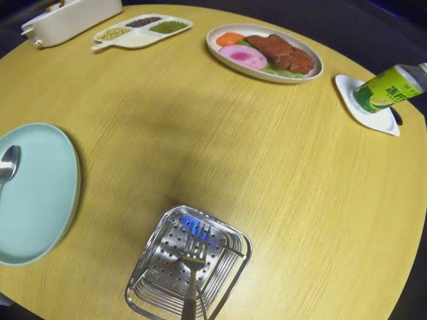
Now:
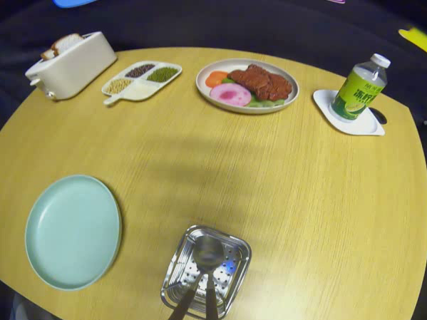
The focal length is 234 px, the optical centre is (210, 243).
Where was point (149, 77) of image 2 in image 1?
[152, 28]
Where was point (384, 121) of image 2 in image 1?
[400, 122]
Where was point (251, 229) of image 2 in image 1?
[242, 211]
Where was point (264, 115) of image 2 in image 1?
[277, 85]
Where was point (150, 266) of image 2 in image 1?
[110, 244]
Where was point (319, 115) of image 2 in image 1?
[337, 99]
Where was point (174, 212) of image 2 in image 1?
[150, 175]
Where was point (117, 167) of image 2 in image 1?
[89, 116]
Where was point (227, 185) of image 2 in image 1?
[221, 154]
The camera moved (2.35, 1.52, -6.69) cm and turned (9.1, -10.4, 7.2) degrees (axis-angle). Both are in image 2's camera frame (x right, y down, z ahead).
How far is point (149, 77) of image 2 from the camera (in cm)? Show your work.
Match in image 1: (152, 28)
Lens distortion: too large to triangulate
Estimated depth ≈ 37.9 cm
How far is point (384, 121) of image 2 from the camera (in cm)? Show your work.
Match in image 1: (400, 122)
Lens distortion: too large to triangulate
Estimated depth ≈ 33.6 cm
